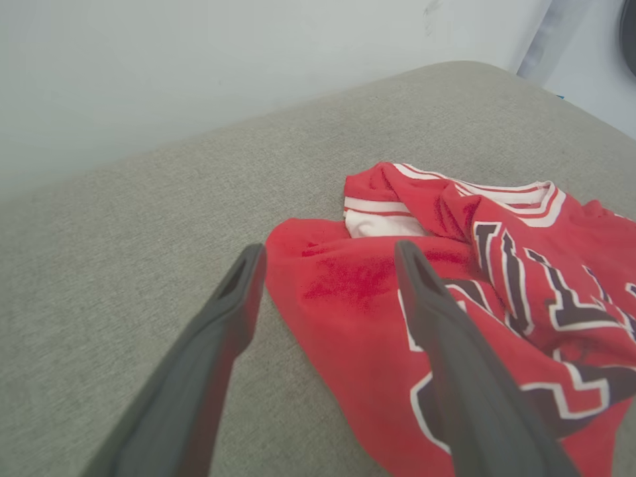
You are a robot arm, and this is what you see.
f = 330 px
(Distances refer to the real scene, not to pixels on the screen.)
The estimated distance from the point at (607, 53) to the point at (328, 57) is 85.8 cm.
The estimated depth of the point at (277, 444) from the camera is 16.5 cm.
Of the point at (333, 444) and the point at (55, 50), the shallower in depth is the point at (333, 444).
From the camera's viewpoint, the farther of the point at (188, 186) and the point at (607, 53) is the point at (607, 53).
